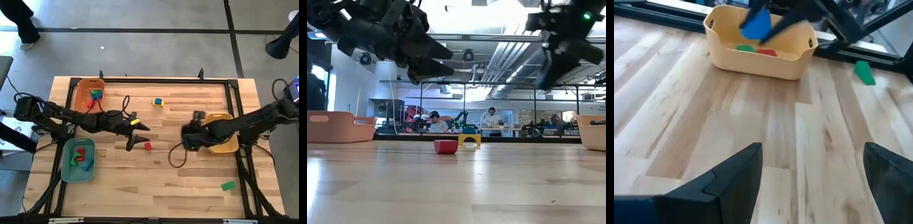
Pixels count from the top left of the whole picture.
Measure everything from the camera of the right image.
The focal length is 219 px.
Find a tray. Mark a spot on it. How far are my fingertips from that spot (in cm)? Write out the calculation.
Where the fingertips would meet: pixel (815, 153), depth ≈ 11.0 cm
Tray: pixel (781, 62), depth ≈ 39.5 cm
Ahead = object depth − fingertip depth = 39.5 − 11.0 = 28.5 cm
Right of the fingertips ≈ -3.5 cm
Down from the fingertips ≈ -11.5 cm
Total distance = √(ahead² + right² + down²) = √(28.5² + (-3.5)² + (-11.5)²) = 30.9 cm
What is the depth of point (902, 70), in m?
0.58
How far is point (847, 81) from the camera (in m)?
0.49
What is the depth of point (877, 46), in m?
0.66
